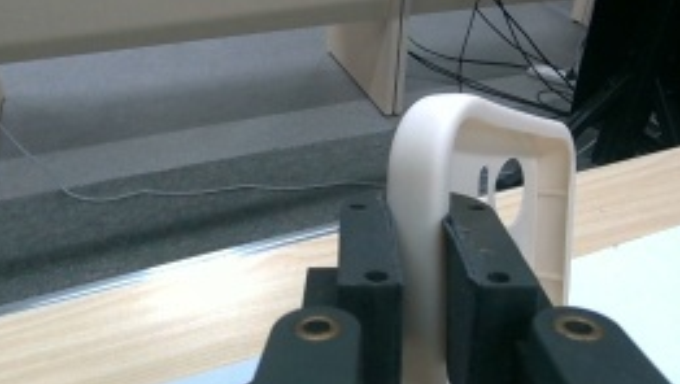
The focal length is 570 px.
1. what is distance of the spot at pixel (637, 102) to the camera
roughly 4.5 feet
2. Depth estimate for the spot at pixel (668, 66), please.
roughly 4.4 feet
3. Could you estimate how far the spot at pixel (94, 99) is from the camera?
roughly 6.3 feet
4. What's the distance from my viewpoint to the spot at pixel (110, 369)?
roughly 1.0 feet
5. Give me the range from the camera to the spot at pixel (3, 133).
roughly 5.7 feet
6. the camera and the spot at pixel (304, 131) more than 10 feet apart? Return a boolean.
false
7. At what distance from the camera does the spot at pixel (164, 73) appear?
roughly 6.8 feet
